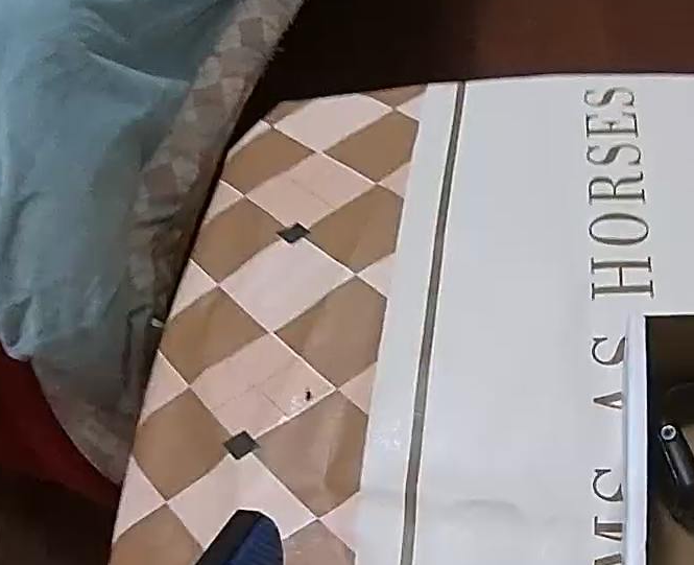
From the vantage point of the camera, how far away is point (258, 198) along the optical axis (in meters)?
0.381

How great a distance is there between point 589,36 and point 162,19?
2.879 ft

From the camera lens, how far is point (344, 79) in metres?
1.173

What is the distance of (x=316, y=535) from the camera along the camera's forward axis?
0.259 m

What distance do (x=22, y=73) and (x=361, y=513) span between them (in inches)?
12.21

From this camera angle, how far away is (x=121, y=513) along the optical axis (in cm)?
30.0

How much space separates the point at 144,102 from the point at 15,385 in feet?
0.727

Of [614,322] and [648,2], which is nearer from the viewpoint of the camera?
[614,322]

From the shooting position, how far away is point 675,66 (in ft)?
3.110

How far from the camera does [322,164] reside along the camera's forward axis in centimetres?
38.1

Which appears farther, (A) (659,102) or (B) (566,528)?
(A) (659,102)

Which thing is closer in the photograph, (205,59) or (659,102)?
(659,102)

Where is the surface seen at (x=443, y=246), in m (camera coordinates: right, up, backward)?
(0.047, 0.018, -0.317)

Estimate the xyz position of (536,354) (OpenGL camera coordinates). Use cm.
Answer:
(8.2, -3.1, -26.8)

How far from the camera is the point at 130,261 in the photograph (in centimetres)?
41.8

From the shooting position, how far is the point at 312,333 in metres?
0.315

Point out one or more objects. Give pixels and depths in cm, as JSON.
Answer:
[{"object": "open cardboard box", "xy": [636, 502], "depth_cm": 15.7}, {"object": "black watch", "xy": [688, 461], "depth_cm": 19.1}]

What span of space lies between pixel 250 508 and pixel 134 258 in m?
0.214
